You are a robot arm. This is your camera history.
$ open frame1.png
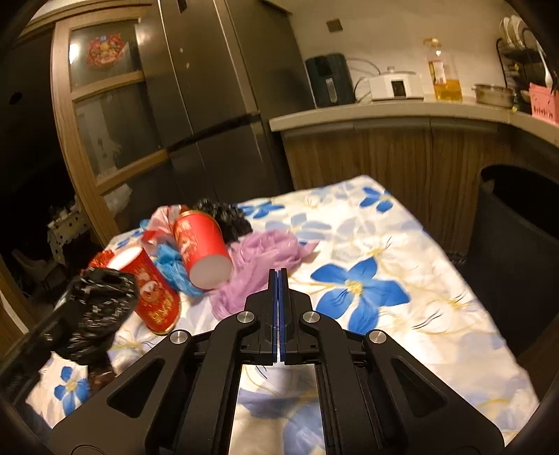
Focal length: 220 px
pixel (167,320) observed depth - 7.5 inches
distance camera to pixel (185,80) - 30.3 inches
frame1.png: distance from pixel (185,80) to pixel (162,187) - 28.9 inches
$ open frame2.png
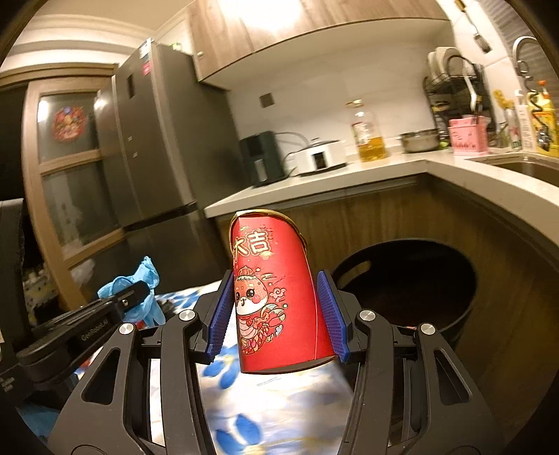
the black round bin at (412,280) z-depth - 13.2 inches
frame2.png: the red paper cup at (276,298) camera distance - 3.7 inches
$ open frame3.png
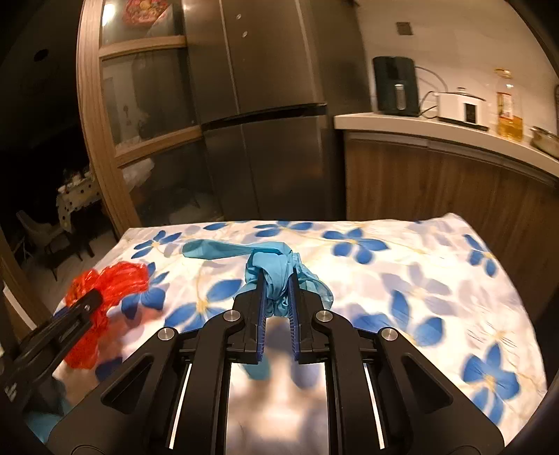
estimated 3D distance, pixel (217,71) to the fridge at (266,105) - 13.3 inches
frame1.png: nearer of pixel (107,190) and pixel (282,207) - Pixel (282,207)
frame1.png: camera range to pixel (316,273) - 8.7 inches
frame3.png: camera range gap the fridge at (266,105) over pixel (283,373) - 22.0 inches
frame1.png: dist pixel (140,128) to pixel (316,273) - 56.2 inches
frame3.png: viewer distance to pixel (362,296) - 8.1 inches
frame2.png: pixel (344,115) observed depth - 45.3 inches
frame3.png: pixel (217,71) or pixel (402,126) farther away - Pixel (217,71)
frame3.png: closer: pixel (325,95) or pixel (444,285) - Pixel (444,285)
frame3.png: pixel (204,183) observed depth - 49.7 inches
